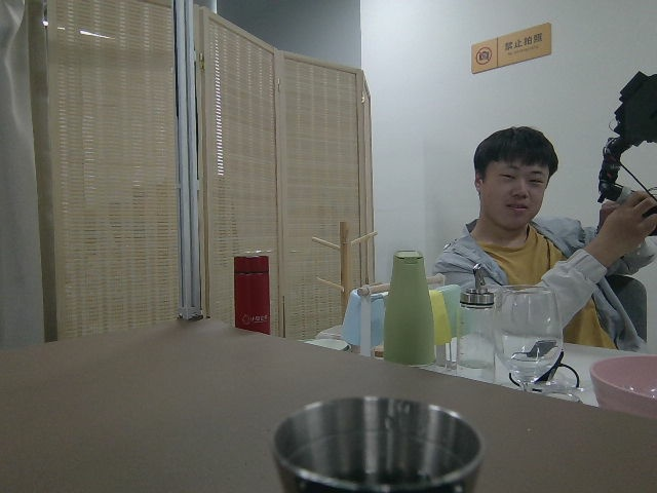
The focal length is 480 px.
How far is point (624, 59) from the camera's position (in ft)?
6.651

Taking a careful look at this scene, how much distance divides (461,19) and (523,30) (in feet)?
1.167

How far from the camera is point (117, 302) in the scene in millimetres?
1327

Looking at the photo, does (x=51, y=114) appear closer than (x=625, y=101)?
No

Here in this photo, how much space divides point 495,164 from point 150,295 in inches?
39.49

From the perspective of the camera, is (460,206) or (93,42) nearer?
(93,42)

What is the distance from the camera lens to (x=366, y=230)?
2019 millimetres

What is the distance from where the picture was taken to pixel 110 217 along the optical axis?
1.309 metres

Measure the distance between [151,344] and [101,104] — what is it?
0.859 m

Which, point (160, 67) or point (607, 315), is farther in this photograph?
point (160, 67)

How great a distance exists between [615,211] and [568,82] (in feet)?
4.596

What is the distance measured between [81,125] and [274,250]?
2.438ft

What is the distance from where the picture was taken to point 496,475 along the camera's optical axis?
0.312m

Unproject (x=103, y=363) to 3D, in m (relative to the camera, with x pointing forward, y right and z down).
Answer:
(0.614, -0.291, 0.147)

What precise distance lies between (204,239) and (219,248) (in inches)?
2.92

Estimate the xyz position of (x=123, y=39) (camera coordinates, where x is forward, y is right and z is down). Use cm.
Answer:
(131.1, -56.6, -57.8)

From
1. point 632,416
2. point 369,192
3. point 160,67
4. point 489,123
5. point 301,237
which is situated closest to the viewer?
point 632,416

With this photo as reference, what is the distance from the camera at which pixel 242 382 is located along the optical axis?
520 millimetres

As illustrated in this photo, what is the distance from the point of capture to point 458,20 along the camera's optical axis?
253.5 centimetres

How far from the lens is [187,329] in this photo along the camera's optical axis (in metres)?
0.812

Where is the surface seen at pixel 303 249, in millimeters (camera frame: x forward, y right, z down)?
(1838, -100, -1)

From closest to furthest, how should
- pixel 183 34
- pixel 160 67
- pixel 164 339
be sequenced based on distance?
pixel 164 339
pixel 183 34
pixel 160 67

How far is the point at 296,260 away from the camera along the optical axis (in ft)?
5.968
